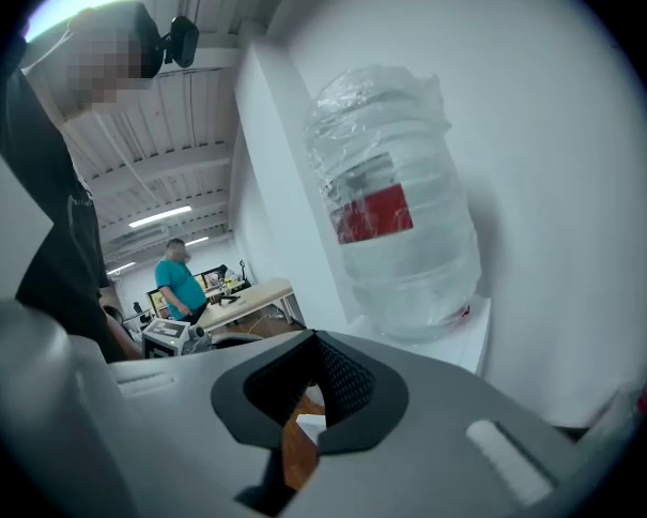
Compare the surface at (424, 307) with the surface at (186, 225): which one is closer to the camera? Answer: The surface at (424, 307)
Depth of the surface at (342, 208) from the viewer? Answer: 24.7 cm
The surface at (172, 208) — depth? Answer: 267.6 cm
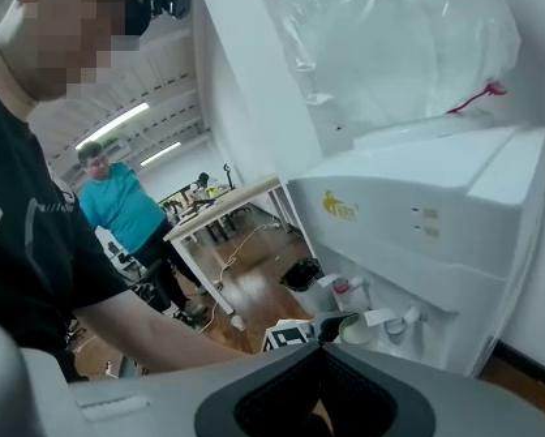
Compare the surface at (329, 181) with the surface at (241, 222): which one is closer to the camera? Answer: The surface at (329, 181)
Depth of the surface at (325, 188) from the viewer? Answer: 19.6 cm
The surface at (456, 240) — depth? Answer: 7.8 cm
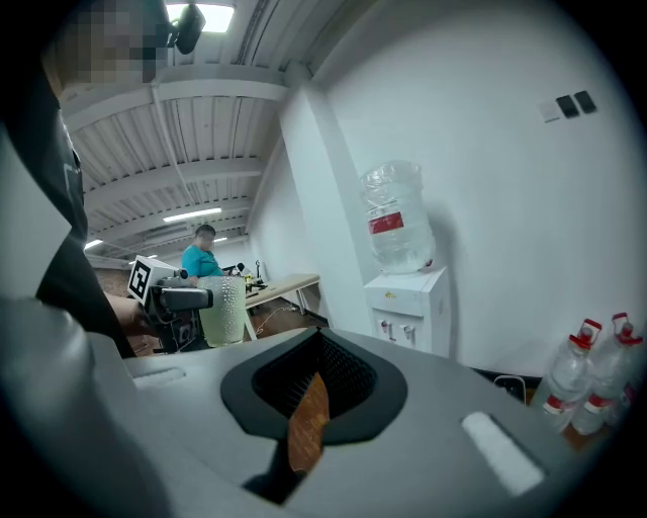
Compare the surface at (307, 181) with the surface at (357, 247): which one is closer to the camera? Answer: The surface at (357, 247)
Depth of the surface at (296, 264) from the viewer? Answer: 239.9 cm
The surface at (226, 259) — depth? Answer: 441.2 cm
